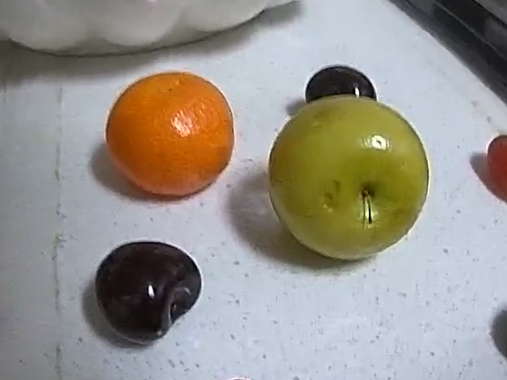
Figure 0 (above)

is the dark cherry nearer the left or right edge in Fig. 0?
left
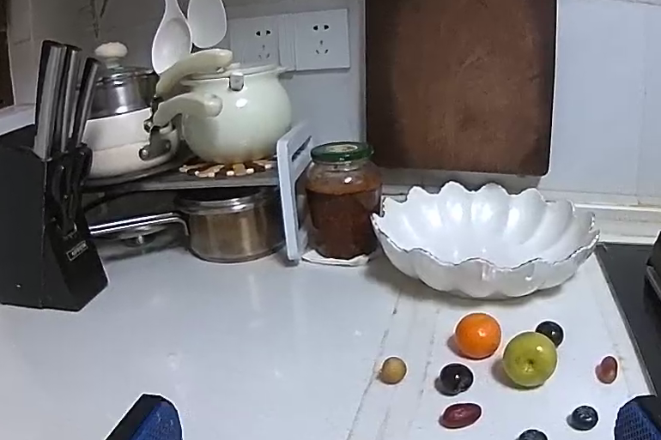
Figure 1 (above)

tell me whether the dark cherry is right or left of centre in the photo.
right
